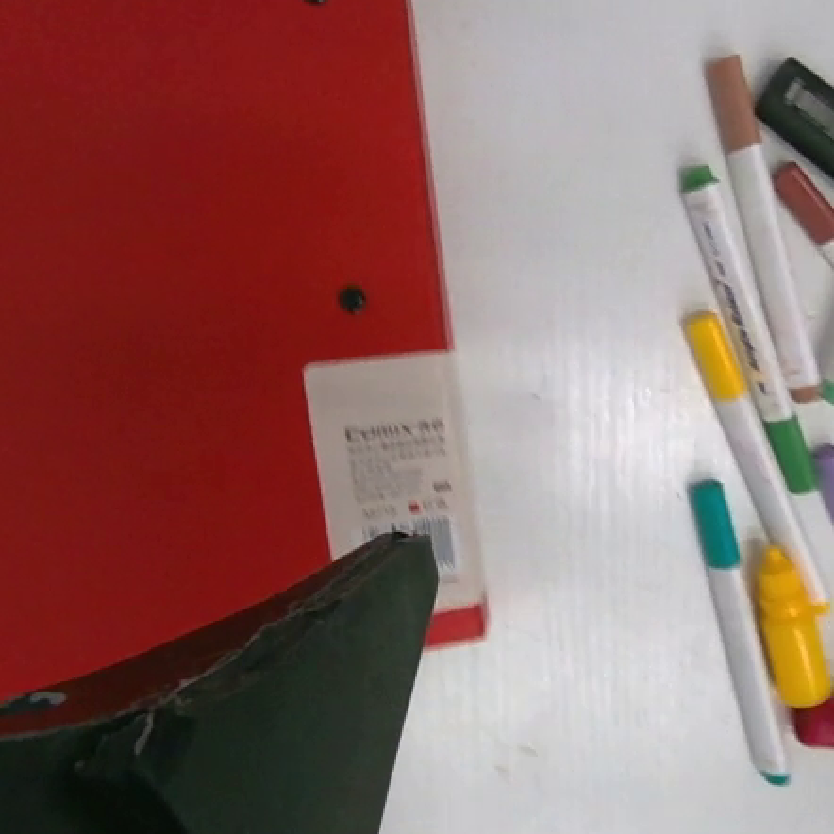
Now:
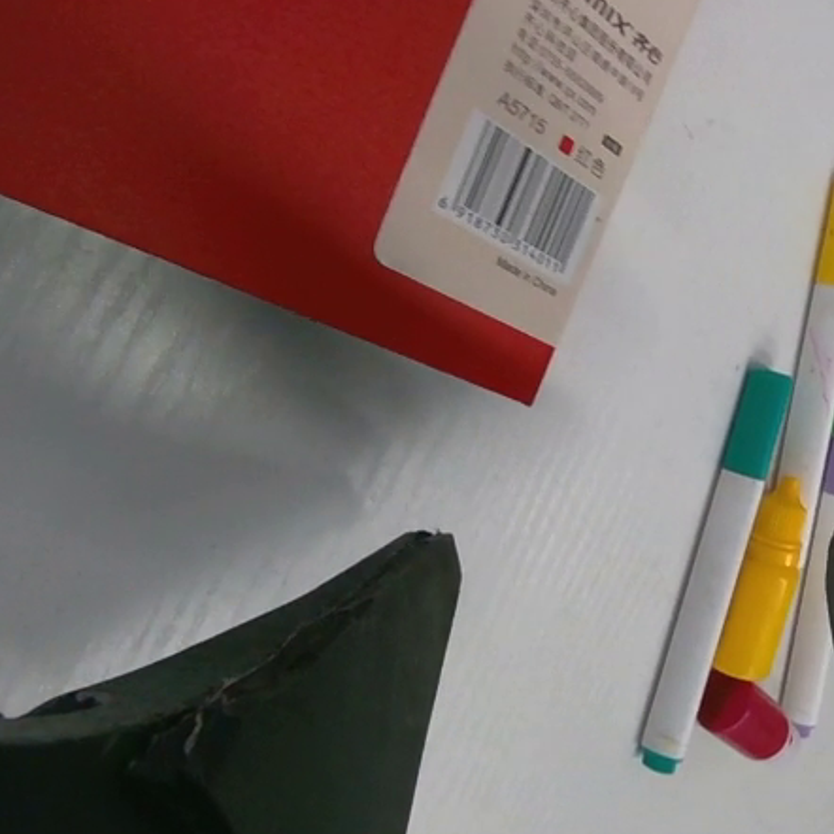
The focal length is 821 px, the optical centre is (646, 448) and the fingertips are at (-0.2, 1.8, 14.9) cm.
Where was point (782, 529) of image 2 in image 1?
[778, 589]
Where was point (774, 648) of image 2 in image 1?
[823, 674]
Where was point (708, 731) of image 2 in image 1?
[808, 746]
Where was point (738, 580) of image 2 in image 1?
[761, 638]
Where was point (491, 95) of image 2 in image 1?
[357, 519]
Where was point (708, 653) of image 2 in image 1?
[766, 697]
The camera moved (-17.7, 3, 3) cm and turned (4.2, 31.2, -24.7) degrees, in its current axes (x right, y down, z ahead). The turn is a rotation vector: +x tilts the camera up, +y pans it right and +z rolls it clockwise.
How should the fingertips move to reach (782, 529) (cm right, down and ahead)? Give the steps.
In image 1: (778, 589)
Lens distortion: small
Without the rotation = (778, 589) rotated by (-4.2, -31.2, 24.7) degrees = (229, 610)
Parallax in x = 229 - 782 = -553 px
Pixels from centre = 229 - 646 = -417 px
Depth = (focal length * move right - pixels from centre * move ahead) / parallax = (821 * (-17.7) - (-417) * 3) / (-553) = (-14531.7 - (-1251)) / (-553) = -13280.7 / (-553) = 24.0 cm
Right of the camera = (x - centre x) * depth / focal length = (782 - 646) * 24.0 / 821 = 4.0 cm
Down from the camera = (y - centre y) * depth / focal length = (529 - 448) * 24.0 / 821 = 2.4 cm
From the fingertips = (right, down, depth) - fingertips = (4.0, 2.4, 24.0) - (-0.2, 1.8, 14.9) = (4.2, 0.6, 9.1) cm
Is that point where the fingertips would close? no
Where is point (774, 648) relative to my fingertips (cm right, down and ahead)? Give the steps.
In image 1: (823, 674)
Lens distortion: small
Without the rotation = (823, 674) rotated by (-4.2, -31.2, 24.7) degrees = (236, 714)
Parallax in x = 236 - 774 = -538 px
Pixels from centre = 236 - 646 = -410 px
Depth = (focal length * move right - pixels from centre * move ahead) / parallax = (821 * (-17.7) - (-410) * 3) / (-538) = (-14531.7 - (-1230)) / (-538) = -13301.7 / (-538) = 24.7 cm
Right of the camera = (x - centre x) * depth / focal length = (774 - 646) * 24.7 / 821 = 3.9 cm
Down from the camera = (y - centre y) * depth / focal length = (648 - 448) * 24.7 / 821 = 6.0 cm
From the fingertips = (right, down, depth) - fingertips = (3.9, 6.0, 24.7) - (-0.2, 1.8, 14.9) = (4.1, 4.2, 9.8) cm
Is that point where the fingertips would close? no
